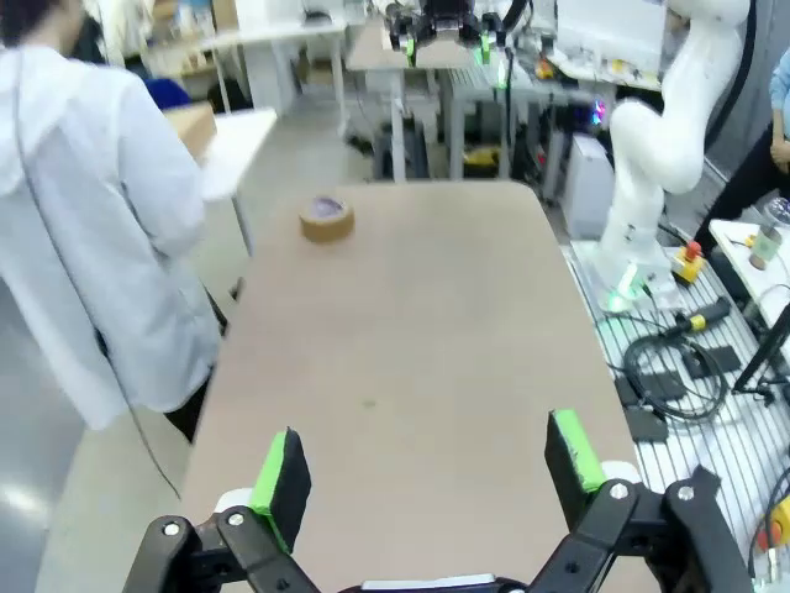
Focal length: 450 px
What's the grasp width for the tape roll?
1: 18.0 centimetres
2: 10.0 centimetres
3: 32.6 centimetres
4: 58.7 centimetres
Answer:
2
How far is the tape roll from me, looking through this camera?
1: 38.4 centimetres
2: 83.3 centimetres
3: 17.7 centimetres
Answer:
2
